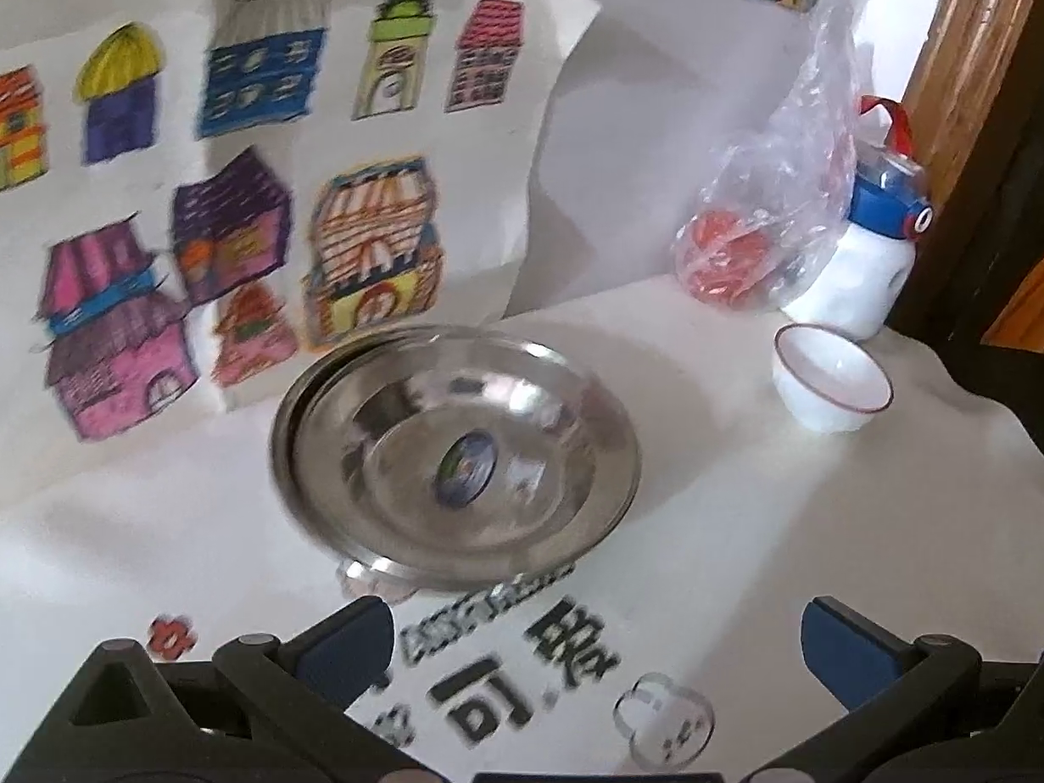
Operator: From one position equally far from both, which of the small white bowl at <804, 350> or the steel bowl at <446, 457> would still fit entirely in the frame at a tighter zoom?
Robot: the small white bowl
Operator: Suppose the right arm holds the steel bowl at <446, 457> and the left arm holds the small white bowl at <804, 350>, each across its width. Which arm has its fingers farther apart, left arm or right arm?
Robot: right arm
